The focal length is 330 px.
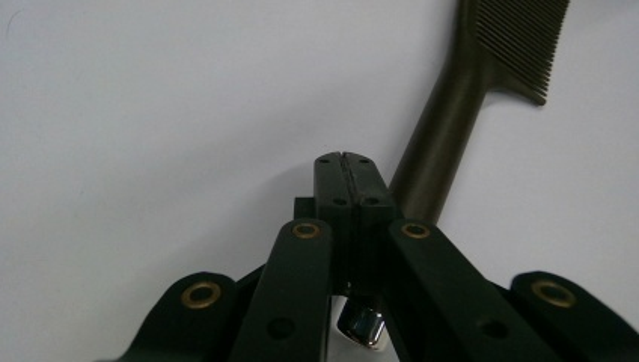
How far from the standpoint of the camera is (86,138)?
0.387 feet

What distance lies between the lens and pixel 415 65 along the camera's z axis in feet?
0.449

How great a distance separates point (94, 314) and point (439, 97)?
13.9cm

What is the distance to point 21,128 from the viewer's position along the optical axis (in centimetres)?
11.7

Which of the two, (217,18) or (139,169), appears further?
(217,18)

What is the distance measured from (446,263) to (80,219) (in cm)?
11.4

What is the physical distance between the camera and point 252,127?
12.3 centimetres

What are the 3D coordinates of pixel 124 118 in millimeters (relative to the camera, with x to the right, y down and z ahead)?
(-73, -23, 121)

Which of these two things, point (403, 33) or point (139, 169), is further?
point (403, 33)

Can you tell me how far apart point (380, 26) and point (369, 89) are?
0.033 m

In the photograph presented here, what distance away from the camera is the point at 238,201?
11.4 cm

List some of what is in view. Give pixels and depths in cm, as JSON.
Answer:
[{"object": "comb", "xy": [452, 113], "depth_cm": 12.1}]

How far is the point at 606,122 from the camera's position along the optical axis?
0.133 meters

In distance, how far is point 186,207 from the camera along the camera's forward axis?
0.368ft

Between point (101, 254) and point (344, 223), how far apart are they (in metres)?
0.084

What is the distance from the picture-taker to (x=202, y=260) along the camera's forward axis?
107mm

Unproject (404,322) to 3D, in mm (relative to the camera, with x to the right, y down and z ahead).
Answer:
(17, 28, 65)
